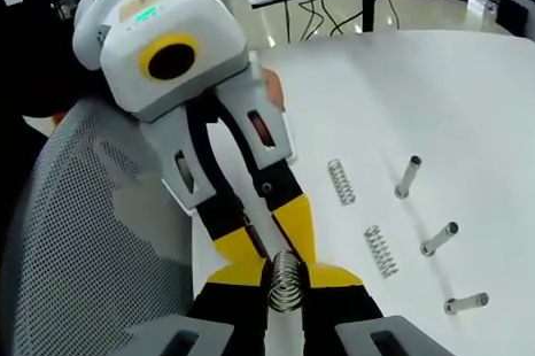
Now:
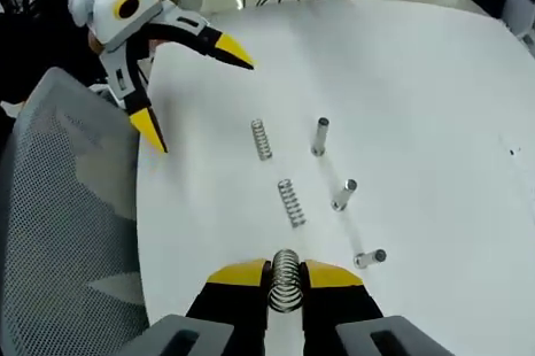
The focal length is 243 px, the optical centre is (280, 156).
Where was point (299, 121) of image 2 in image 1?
[377, 160]
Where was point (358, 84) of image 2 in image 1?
[428, 118]
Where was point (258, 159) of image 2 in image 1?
[340, 203]
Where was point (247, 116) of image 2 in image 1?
[323, 157]
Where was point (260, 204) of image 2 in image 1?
[345, 255]
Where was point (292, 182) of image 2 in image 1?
[379, 228]
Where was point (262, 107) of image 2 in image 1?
[336, 147]
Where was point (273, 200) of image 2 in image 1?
[360, 249]
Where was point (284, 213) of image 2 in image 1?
[373, 262]
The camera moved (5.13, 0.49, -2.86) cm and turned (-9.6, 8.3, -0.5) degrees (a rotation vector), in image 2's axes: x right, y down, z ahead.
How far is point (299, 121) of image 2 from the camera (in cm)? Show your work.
In image 1: (377, 160)
Lens distortion: too large to triangulate
Depth ≈ 31.5 cm
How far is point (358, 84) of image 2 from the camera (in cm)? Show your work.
In image 1: (428, 118)
Lens distortion: too large to triangulate
Depth ≈ 34.6 cm
